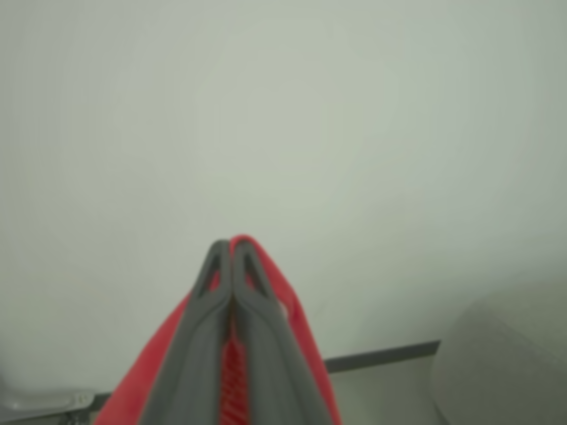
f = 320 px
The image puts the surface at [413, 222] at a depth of 80.5 cm.
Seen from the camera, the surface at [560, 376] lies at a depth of 45.3 cm.
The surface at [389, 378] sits 86.1 cm from the camera.
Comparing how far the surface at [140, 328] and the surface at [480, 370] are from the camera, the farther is the surface at [140, 328].
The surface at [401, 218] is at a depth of 79.3 cm.
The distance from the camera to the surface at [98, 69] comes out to 53.5 cm.
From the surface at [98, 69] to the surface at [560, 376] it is 85.3 cm.
